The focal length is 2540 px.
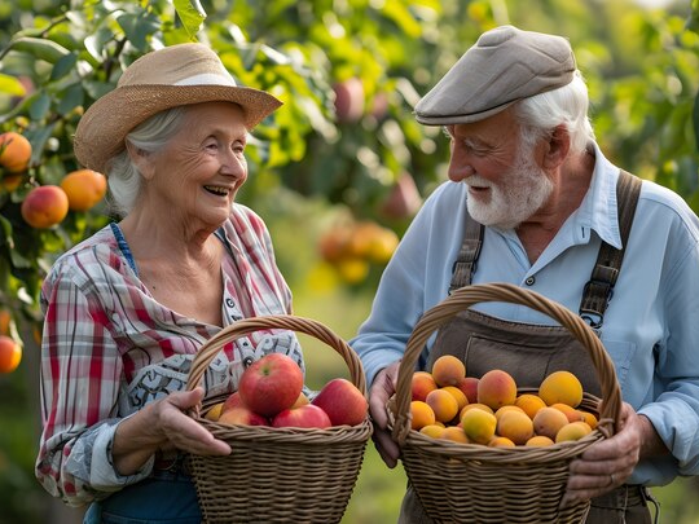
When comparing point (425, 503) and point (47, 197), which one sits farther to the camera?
point (47, 197)

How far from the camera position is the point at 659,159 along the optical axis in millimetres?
8452

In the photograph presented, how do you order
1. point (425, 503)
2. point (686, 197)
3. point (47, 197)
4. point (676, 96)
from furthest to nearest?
point (676, 96) → point (686, 197) → point (47, 197) → point (425, 503)

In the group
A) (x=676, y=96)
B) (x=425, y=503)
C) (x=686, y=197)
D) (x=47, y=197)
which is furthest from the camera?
(x=676, y=96)

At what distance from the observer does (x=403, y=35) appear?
10007 mm

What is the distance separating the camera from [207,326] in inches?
207

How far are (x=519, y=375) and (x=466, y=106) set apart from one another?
58 cm

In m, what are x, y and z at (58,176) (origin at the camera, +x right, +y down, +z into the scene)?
(-0.79, -0.23, 6.87)

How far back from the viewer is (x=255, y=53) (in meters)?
7.16

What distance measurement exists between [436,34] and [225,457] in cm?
610

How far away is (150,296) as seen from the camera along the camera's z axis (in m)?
5.15

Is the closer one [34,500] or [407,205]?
[407,205]

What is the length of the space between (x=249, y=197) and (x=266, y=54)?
374cm

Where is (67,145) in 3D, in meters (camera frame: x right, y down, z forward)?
(-0.78, -0.32, 7.02)

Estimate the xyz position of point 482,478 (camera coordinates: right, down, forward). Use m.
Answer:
(0.24, 0.40, 4.66)

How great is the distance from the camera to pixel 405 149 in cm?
1039

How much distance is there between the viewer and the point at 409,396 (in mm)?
4847

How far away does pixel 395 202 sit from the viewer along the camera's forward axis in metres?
10.5

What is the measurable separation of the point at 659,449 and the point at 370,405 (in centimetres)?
61

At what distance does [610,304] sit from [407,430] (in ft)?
2.28

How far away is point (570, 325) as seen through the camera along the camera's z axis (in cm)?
467

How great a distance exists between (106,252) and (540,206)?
990 mm

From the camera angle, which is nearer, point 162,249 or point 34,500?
point 162,249
